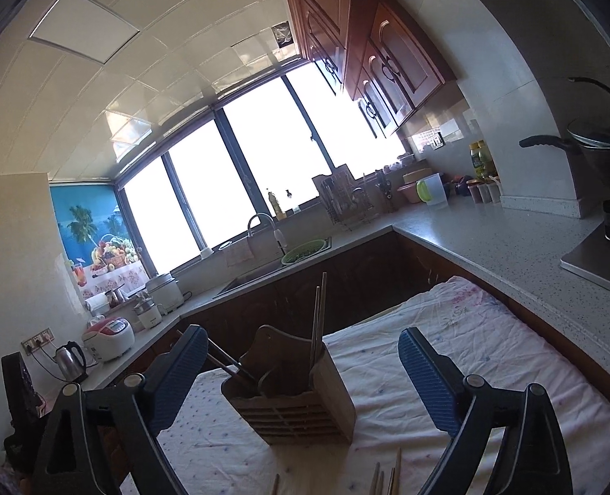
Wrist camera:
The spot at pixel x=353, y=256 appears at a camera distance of 51.8 inches.
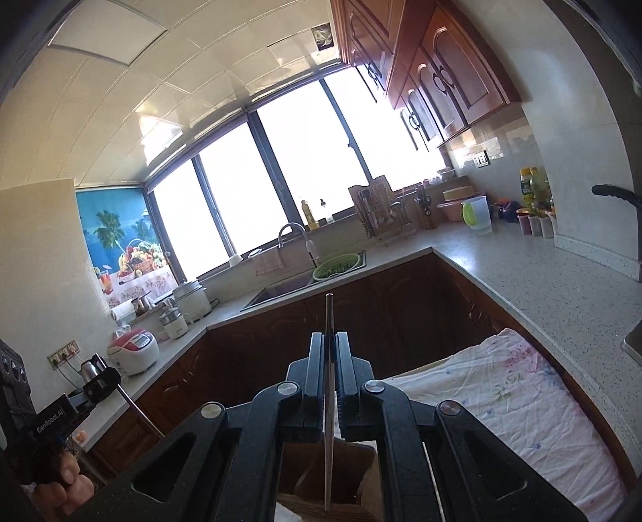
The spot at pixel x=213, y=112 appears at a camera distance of 61.7 inches.
